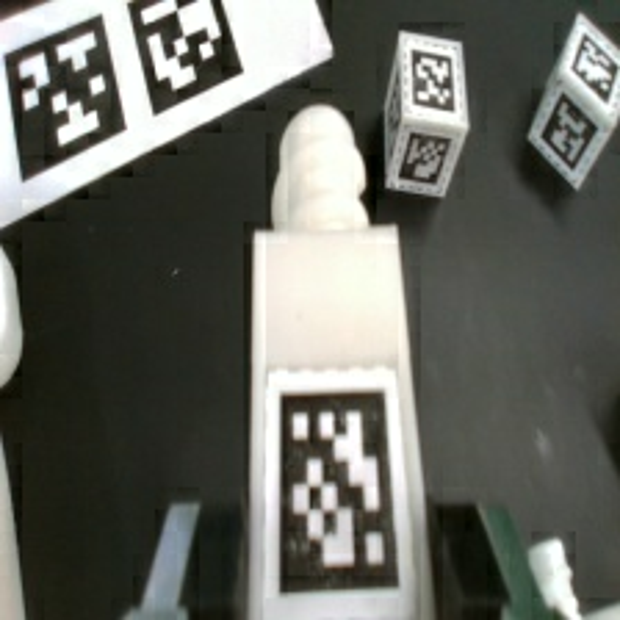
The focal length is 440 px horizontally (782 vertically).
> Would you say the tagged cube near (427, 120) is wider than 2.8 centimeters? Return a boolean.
True
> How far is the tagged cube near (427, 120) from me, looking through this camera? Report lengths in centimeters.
In camera coordinates, the tagged cube near (427, 120) has a depth of 19.9 centimeters.
